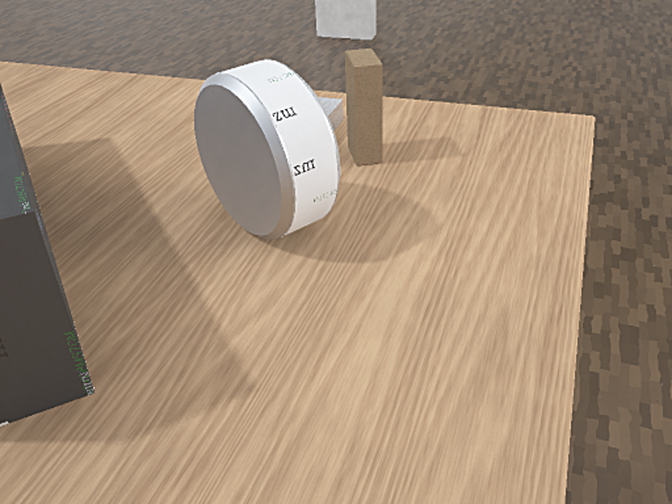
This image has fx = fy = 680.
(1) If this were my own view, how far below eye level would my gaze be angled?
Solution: Approx. 34 degrees.
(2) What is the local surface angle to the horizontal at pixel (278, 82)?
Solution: Approx. 20 degrees.
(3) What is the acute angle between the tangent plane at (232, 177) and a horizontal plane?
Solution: Approx. 90 degrees.
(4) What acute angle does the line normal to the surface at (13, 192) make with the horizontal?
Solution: Approx. 90 degrees.
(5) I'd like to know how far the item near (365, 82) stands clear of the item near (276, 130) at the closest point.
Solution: Approx. 0.058m.
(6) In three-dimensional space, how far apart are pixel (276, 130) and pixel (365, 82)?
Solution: Approx. 0.107m.
